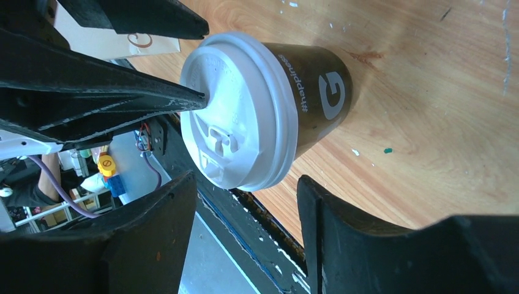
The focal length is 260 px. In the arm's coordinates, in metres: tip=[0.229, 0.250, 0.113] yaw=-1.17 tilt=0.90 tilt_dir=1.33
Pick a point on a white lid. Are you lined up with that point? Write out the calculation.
White lid: at (240, 142)
Going straight down, the gripper lands at: (246, 177)
Gap right in the image ≈ 0.003 m
Gap up in the image ≈ 0.024 m
Image right, in the arm's axes = (cos(yaw), sin(yaw)) = (cos(-1.17), sin(-1.17)) = (0.390, -0.921)
Image up, in the arm's axes = (-sin(yaw), cos(yaw)) = (0.921, 0.390)
Move = gap right · image right + gap up · image up = 0.003 · (0.390, -0.921) + 0.024 · (0.921, 0.390) = (0.023, 0.007) m
New position = tip + move = (0.229, 0.250) + (0.023, 0.007) = (0.252, 0.257) m
Length of the move = √(0.023² + 0.007²) = 0.024 m
Lined up (within 0.02 m)? 0.024 ≥ 0.02, so no
